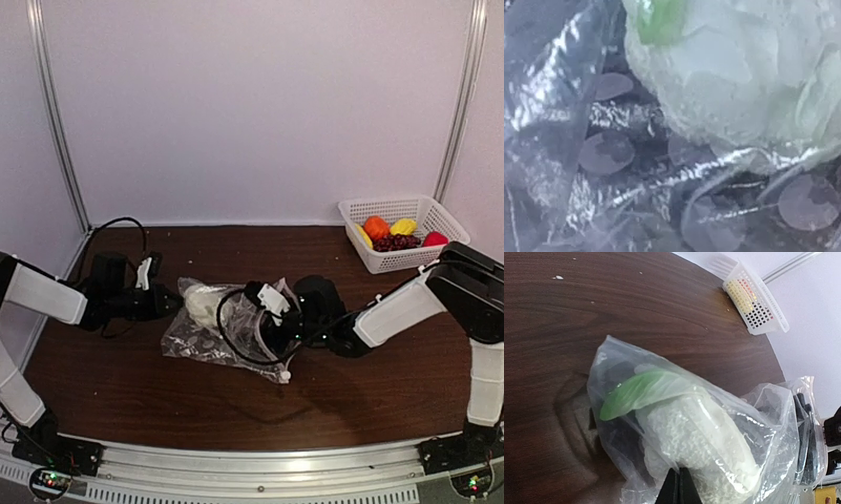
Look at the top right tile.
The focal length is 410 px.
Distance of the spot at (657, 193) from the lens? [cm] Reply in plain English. The estimated depth of the spot at (657, 193) from the camera is 16.2 centimetres.
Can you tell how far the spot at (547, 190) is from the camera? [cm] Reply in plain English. The depth of the spot at (547, 190) is 16.8 centimetres.
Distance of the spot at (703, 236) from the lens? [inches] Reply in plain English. In this image, the depth of the spot at (703, 236) is roughly 6.0 inches.
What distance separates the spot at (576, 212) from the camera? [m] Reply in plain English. The camera sees the spot at (576, 212) at a depth of 0.162 metres.
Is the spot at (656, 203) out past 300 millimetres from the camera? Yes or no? No.
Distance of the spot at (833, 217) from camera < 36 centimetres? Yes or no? Yes.
